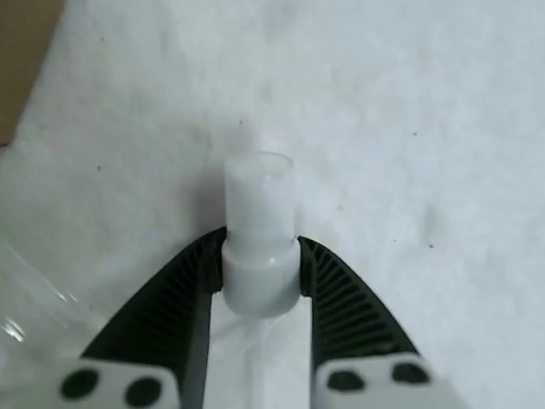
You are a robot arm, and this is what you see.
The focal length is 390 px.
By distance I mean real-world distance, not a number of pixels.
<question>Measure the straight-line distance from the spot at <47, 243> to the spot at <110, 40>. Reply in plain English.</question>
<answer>Measured in 3D, the distance from the spot at <47, 243> to the spot at <110, 40> is 79 mm.</answer>
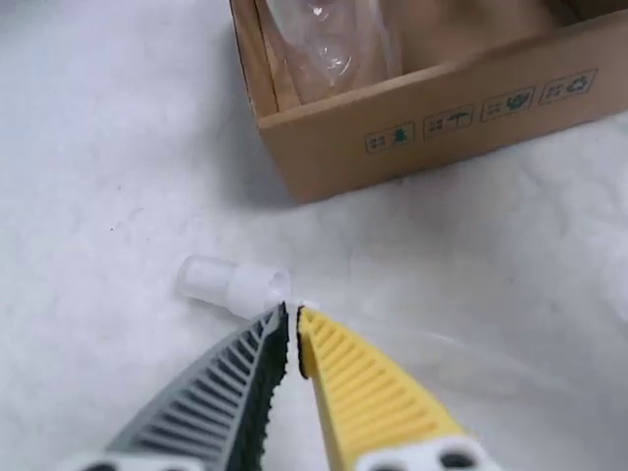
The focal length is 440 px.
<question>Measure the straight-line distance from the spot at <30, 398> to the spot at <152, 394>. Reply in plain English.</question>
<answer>Measured in 3D, the distance from the spot at <30, 398> to the spot at <152, 394> is 55 mm.</answer>
